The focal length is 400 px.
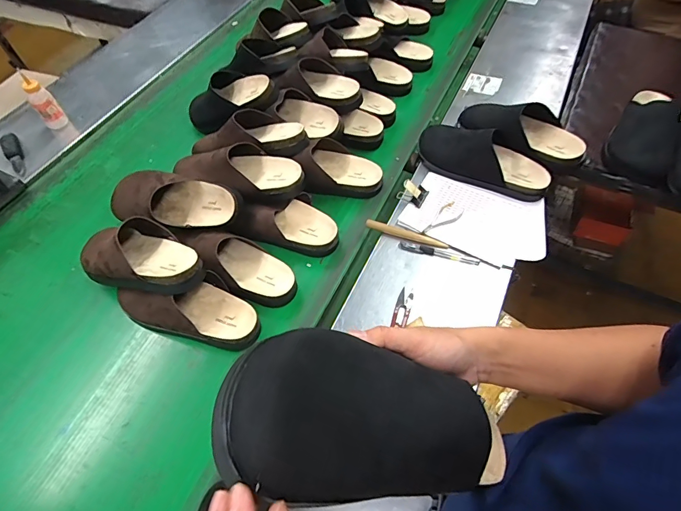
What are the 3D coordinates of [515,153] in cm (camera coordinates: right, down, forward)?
(35.8, -20.9, 81.6)

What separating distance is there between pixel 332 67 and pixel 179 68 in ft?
1.62

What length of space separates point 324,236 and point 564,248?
3.401 feet

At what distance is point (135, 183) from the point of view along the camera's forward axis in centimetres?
74.9

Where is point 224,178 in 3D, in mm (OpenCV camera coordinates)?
(-219, -145, 754)

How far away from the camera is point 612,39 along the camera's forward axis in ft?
3.37

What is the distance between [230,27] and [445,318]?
3.681ft

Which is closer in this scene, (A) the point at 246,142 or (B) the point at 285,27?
(A) the point at 246,142

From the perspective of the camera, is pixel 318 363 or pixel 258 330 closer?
pixel 318 363

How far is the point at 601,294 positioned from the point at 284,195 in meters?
1.23

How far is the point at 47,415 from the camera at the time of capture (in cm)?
62.9

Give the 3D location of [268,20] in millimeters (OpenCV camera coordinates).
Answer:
(-184, -597, 1014)

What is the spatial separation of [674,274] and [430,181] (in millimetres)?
1281

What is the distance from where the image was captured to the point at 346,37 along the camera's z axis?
1.02 metres

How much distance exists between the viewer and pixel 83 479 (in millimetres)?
586

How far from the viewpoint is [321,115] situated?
0.88 meters

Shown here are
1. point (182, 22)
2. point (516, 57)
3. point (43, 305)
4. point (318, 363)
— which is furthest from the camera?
point (182, 22)

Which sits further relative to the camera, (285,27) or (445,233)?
(285,27)

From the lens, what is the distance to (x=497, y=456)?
1.214 ft

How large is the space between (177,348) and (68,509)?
0.843ft

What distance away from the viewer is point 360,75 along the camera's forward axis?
3.192ft

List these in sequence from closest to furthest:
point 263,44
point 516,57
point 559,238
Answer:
point 263,44 → point 516,57 → point 559,238

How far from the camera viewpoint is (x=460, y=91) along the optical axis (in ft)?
3.36
